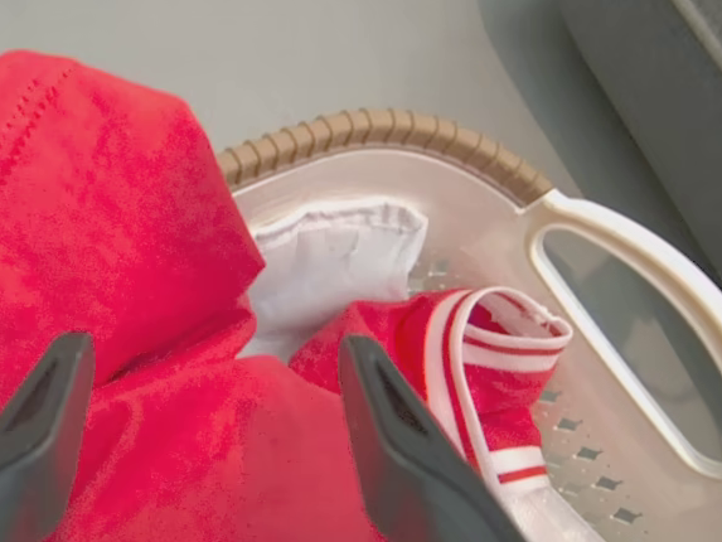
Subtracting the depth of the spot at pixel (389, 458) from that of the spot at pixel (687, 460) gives 14.0 centimeters.
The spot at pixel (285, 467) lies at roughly 12.4 centimeters from the camera.
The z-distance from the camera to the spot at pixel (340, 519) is 12.8 centimeters.
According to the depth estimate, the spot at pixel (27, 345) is 12.1 centimeters from the camera.
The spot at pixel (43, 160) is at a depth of 12.7 centimeters.
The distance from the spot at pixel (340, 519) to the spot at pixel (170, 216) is 7.6 centimeters.
